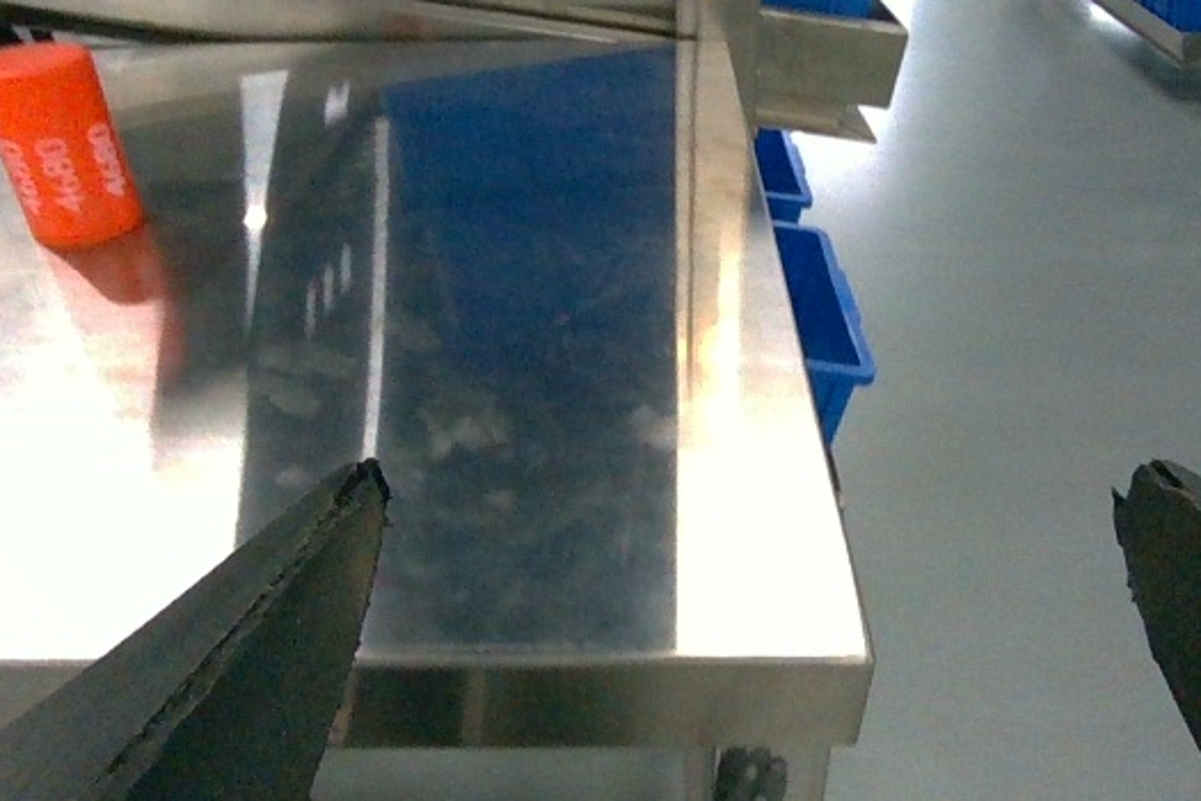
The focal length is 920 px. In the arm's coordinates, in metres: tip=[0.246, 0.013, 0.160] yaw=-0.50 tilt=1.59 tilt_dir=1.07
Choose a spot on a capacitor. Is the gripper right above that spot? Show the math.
Capacitor: pixel (58, 143)
Where the gripper would land: below the image
Gap right in the image ≈ -0.279 m
Gap up in the image ≈ 0.296 m
Image right, in the arm's axes = (cos(yaw), sin(yaw)) = (cos(-0.50), sin(-0.50)) = (0.878, -0.479)
Image up, in the arm's axes = (-sin(yaw), cos(yaw)) = (0.479, 0.878)
Move = gap right * image right + gap up * image up = -0.279 * (0.878, -0.479) + 0.296 * (0.479, 0.878) = (-0.103, 0.394) m
New position = tip + move = (0.246, 0.013) + (-0.103, 0.394) = (0.143, 0.407) m
Length of the move = sqrt((-0.103)^2 + 0.394^2) = 0.407 m
Lined up (within 0.02 m)? 0.407 >= 0.02, so no
